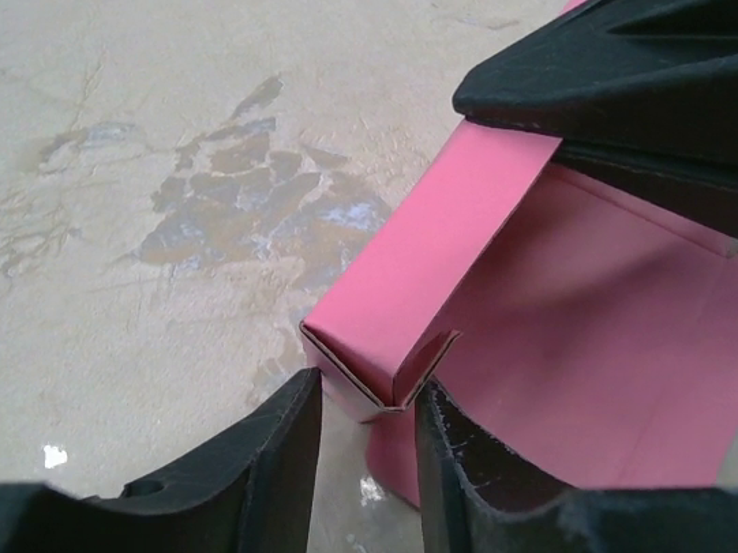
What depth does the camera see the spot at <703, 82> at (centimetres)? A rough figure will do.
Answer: Its depth is about 8 centimetres.
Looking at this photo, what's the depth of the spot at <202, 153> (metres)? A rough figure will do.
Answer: Around 0.25 metres.
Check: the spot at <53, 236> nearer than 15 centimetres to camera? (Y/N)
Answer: N
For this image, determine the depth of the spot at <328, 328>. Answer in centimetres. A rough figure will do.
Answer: I'd estimate 11 centimetres.
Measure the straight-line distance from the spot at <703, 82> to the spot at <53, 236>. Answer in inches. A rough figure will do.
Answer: I'd say 9 inches.
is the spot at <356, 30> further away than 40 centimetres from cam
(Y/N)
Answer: N
